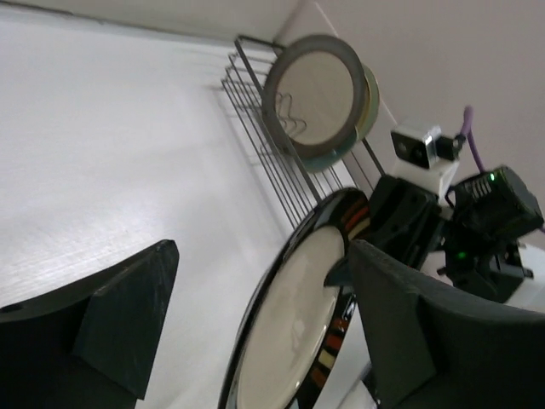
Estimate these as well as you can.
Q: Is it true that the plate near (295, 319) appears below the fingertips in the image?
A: yes
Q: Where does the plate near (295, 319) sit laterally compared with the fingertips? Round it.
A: right by 2 cm
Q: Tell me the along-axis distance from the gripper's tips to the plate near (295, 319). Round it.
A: roughly 2 cm
